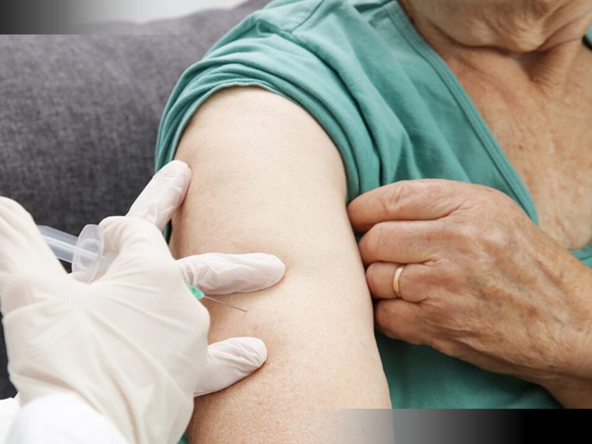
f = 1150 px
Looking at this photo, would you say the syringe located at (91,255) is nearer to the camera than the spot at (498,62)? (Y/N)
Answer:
Y
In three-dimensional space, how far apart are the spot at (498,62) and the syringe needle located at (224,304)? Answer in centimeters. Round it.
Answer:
Approximately 26 centimeters
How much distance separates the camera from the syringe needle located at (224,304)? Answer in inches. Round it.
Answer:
Approximately 24 inches
